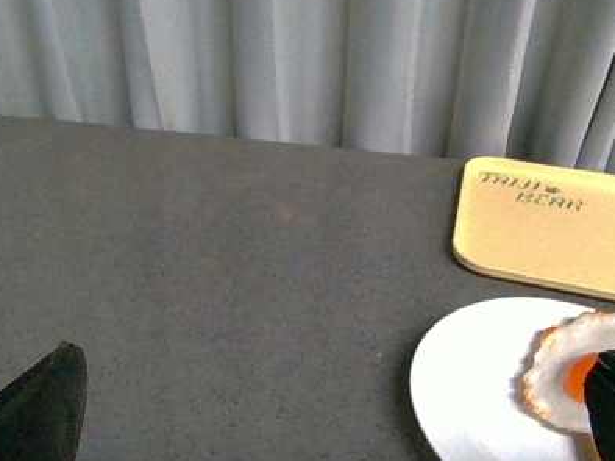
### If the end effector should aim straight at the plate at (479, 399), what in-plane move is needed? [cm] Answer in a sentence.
Depth aside, aligning with the plate at (479, 399) needs a move of 12.5 cm right and 22.5 cm down.

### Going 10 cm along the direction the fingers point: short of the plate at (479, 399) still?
Yes

